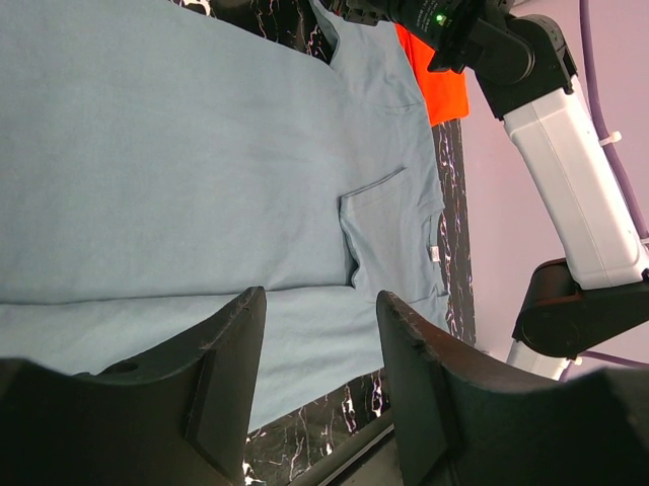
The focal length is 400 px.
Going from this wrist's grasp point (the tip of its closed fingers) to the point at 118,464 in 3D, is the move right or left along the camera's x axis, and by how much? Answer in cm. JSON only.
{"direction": "left", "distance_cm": 2.5}

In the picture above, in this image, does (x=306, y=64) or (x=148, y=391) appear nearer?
(x=148, y=391)

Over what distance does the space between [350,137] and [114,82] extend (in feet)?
0.937

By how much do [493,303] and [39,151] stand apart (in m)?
0.833

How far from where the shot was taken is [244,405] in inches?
4.37

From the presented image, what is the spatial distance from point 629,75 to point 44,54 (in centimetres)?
83.9

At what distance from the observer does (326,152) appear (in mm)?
459

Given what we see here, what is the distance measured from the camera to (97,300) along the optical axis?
0.874 feet

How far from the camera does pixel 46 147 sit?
0.807 ft

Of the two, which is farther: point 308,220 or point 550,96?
point 308,220

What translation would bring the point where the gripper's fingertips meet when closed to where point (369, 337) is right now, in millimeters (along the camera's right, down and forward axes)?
(57, 97, 354)

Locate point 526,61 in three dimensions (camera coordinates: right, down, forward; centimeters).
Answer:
(14.9, -13.7, 28.9)

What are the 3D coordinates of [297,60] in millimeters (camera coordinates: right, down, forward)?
(-31, -204, 430)

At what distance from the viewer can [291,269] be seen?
405mm

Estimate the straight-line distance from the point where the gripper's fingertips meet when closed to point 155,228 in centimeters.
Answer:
19.9

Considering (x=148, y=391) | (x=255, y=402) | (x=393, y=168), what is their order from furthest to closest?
(x=393, y=168) → (x=255, y=402) → (x=148, y=391)

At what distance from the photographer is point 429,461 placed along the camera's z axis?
7.5cm

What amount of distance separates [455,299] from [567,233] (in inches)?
16.15

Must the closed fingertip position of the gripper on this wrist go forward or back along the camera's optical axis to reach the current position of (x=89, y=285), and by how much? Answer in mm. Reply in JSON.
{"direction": "forward", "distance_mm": 112}

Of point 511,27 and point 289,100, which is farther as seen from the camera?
point 289,100

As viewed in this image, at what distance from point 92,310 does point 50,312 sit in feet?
0.079

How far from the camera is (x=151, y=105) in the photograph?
0.300 metres

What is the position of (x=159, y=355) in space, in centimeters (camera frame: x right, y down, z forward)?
(-3.4, 2.2, 8.1)

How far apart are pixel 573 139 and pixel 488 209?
541 mm

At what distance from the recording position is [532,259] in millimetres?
790

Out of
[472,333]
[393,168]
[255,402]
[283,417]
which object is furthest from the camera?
[472,333]

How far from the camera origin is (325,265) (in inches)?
17.58
